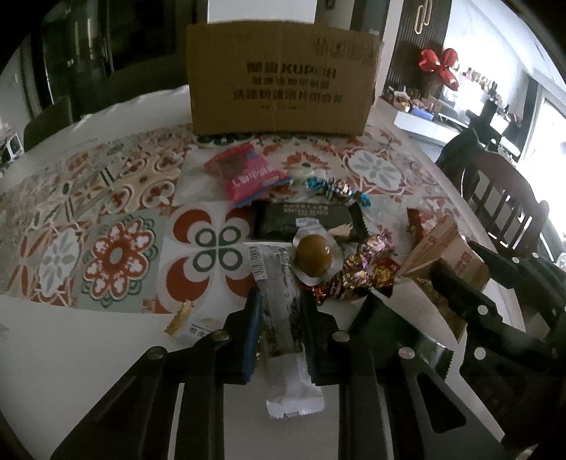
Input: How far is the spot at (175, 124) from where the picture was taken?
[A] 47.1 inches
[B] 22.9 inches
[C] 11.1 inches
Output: C
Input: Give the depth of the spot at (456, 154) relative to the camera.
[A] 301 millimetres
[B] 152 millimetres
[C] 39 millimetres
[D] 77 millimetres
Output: A
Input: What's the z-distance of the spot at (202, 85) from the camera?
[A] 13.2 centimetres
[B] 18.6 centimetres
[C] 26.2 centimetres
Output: B
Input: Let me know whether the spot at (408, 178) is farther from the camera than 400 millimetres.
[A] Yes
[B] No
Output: B
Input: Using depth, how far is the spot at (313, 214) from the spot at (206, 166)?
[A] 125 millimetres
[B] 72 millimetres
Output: A
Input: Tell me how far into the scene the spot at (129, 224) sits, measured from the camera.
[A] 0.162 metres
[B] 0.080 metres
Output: A
